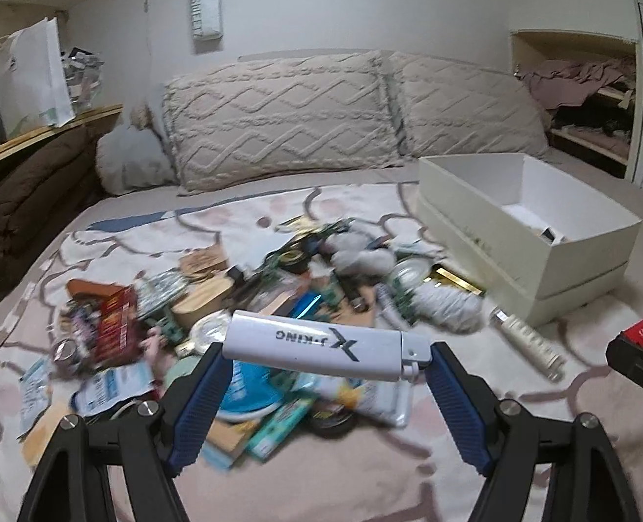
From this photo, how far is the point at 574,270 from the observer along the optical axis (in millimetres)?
245

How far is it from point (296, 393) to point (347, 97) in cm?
81.2

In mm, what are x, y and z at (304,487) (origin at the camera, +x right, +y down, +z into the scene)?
(-13, 164, 173)

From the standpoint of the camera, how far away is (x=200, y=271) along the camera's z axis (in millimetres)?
413

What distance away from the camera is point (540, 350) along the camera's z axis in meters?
0.231

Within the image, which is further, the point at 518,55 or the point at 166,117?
the point at 518,55

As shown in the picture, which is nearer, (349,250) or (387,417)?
(387,417)

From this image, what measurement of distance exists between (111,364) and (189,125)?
26.84 inches

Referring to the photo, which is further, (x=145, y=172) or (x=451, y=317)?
(x=145, y=172)

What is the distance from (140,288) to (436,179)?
0.482 metres

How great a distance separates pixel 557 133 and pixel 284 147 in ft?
4.156

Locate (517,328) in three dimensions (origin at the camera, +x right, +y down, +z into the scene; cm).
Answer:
(20.4, 6.9, 26.1)

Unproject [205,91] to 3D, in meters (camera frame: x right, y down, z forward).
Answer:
(-0.325, -0.474, 0.701)

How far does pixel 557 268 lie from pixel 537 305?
47 mm

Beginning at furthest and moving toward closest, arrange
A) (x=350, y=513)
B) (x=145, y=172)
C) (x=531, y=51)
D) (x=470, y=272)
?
(x=531, y=51)
(x=145, y=172)
(x=470, y=272)
(x=350, y=513)

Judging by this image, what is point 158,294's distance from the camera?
1.065 ft

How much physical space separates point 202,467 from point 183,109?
0.828 m

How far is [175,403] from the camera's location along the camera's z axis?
2.87 inches

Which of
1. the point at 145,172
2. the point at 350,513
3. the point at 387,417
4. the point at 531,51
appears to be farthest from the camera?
the point at 531,51

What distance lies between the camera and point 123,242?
0.495 m

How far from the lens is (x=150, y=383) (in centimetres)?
23.4

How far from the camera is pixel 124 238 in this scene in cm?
50.2

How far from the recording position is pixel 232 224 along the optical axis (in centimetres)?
52.1
